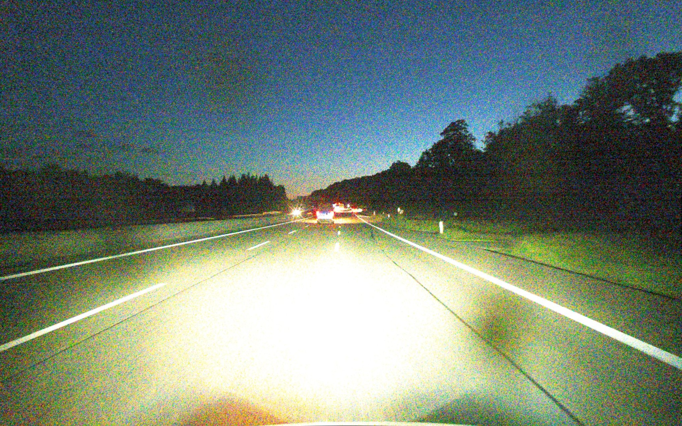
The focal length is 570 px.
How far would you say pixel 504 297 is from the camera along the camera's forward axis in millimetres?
10891

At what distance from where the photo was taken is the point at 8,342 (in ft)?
22.3

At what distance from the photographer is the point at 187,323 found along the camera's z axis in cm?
804

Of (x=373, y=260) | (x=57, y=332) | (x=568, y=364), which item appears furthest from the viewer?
(x=373, y=260)

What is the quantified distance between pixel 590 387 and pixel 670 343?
2.61m

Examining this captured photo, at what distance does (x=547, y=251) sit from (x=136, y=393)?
18286 millimetres

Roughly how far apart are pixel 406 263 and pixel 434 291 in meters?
6.41

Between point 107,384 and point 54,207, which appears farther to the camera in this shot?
point 54,207

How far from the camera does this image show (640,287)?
43.2 feet

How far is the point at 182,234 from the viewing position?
33.9 meters

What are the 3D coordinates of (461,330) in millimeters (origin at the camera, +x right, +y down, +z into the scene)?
(1557, 1569, 7794)

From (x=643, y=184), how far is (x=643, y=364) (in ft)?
203

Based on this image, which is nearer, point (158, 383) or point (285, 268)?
point (158, 383)

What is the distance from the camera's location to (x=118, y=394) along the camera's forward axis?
4882 millimetres

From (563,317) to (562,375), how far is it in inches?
138

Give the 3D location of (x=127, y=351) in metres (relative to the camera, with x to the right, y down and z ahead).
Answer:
(-2.41, 1.49, 6.30)

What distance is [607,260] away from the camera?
57.4 ft

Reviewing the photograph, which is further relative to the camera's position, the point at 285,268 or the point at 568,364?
the point at 285,268

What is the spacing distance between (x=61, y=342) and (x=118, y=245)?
18.5 meters

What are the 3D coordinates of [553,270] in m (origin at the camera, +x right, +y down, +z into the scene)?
(5.95, 1.67, 16.53)

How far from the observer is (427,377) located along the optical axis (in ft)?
18.2

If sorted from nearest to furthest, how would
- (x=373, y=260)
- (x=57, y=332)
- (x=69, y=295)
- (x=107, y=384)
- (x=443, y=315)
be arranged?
1. (x=107, y=384)
2. (x=57, y=332)
3. (x=443, y=315)
4. (x=69, y=295)
5. (x=373, y=260)

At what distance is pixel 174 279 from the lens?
1316 cm
